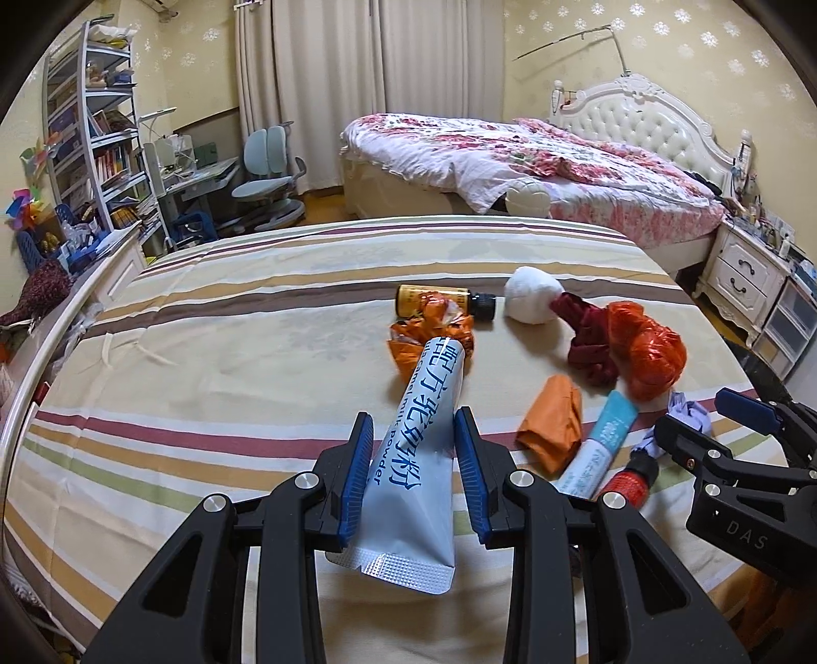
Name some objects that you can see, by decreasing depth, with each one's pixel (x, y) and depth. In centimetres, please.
- blue office chair: [265, 153]; 180.9 cm
- white cloth ball: [529, 292]; 19.8 cm
- orange plastic wrapper: [437, 315]; 17.2 cm
- dark red cloth: [589, 352]; 16.8 cm
- orange plastic wrapper: [657, 355]; 14.1 cm
- orange cloth: [551, 427]; 13.9 cm
- teal and white tube: [583, 476]; 12.2 cm

